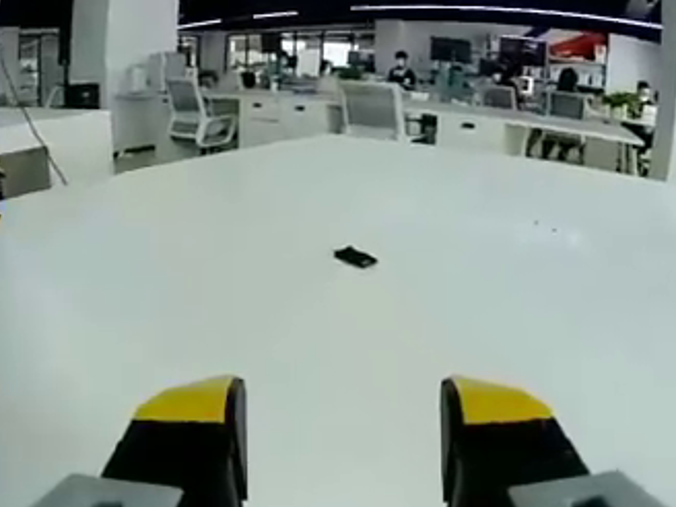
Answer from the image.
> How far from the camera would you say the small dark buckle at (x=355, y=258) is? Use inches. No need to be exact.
17 inches
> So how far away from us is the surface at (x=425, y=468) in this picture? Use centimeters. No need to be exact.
19 centimeters
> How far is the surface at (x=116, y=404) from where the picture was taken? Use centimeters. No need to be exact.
22 centimeters
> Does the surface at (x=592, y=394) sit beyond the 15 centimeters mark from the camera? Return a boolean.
true
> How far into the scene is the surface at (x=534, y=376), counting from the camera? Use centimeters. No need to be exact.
26 centimeters
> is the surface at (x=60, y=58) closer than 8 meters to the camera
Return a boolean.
true
